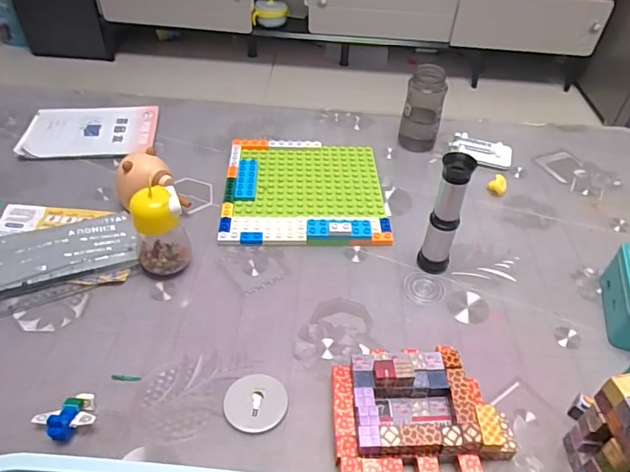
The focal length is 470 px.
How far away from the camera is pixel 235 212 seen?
0.707 meters

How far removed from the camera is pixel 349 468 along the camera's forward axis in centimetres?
44.3

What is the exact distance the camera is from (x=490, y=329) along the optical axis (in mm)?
588

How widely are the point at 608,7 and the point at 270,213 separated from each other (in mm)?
1630

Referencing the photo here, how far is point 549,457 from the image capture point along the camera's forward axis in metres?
0.475

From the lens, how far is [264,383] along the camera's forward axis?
519mm

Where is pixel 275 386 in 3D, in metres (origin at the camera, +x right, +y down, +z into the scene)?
(-0.043, 0.165, 0.519)

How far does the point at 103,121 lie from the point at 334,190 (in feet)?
1.419

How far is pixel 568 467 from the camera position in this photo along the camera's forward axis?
0.467 metres

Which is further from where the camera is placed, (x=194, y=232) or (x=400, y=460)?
(x=194, y=232)

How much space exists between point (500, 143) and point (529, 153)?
73mm

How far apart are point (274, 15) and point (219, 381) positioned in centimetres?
163.2

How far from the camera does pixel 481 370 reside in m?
0.548

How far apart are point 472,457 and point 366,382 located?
12.4 cm

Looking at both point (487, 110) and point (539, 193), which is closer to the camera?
point (539, 193)

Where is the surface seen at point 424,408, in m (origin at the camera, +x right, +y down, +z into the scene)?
(0.115, 0.182, 0.489)

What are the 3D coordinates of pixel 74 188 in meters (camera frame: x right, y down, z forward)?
(-0.374, -0.075, 0.749)

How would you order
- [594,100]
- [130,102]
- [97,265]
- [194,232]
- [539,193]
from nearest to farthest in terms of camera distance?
[97,265]
[194,232]
[539,193]
[130,102]
[594,100]

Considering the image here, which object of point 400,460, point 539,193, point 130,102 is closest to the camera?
point 400,460

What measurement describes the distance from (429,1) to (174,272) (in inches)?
60.44

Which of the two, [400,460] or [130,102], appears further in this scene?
[130,102]

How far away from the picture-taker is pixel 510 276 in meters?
0.648

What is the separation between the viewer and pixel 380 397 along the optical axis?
495 millimetres
